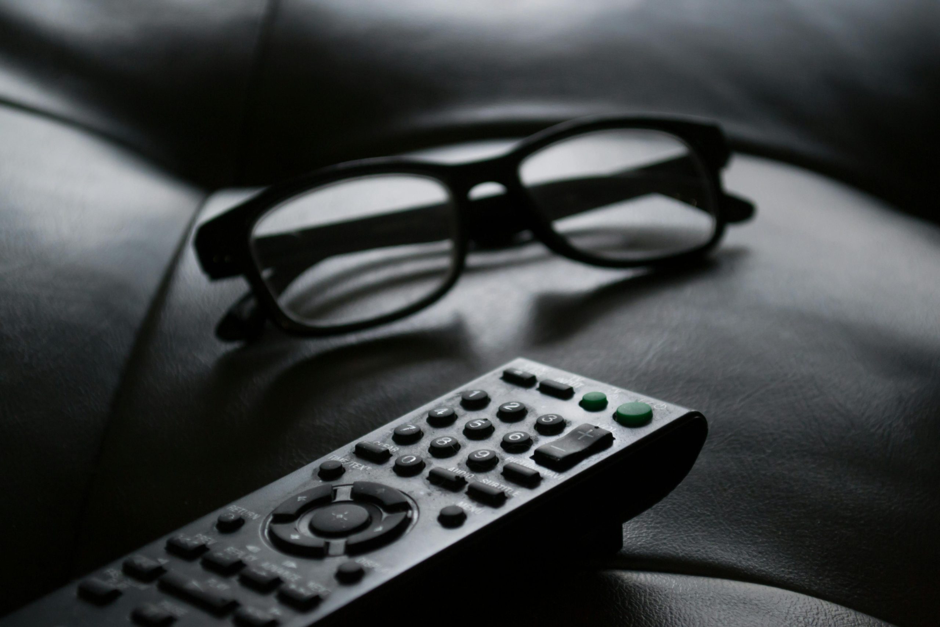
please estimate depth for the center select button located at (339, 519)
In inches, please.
8.8 inches
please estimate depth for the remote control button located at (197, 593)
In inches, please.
8.2 inches
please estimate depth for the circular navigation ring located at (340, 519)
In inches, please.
8.8 inches
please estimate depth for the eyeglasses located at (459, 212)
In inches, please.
14.7 inches
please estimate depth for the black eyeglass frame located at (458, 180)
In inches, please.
14.7 inches
